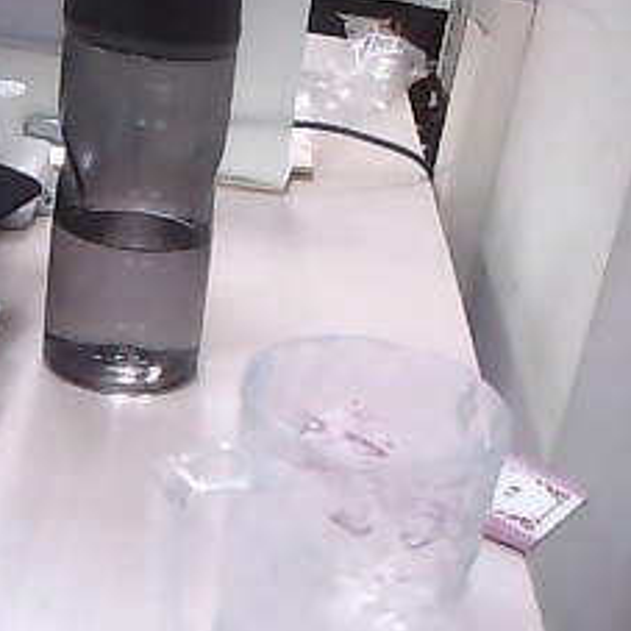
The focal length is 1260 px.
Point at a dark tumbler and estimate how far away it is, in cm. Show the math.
Location: (137, 165)
Edge pixels: (64, 149), (217, 173)
Span in the image = √((217 - 64)² + (173 - 149)²) = 155 px
Real span ≈ 6.4 cm
Depth = focal length × real span / span in the image = 1260 × 6.4 / 155 = 52.0 cm
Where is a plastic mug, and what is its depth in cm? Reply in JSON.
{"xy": [351, 535], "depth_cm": 34.5}
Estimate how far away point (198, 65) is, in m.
0.50
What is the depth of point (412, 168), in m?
0.95
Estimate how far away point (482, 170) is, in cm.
86.5
